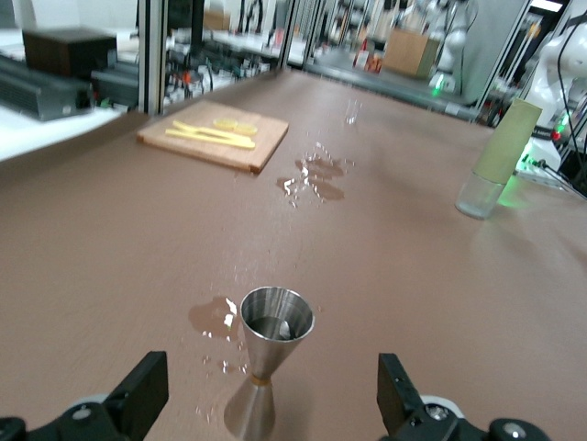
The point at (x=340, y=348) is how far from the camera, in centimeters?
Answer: 36.2
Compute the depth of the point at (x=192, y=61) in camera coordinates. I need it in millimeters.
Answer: 1237
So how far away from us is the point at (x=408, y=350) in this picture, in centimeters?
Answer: 38.0
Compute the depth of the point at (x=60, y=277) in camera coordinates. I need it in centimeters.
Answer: 35.4
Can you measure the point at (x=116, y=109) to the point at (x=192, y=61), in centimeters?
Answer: 55.0
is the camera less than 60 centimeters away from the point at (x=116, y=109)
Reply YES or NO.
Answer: NO
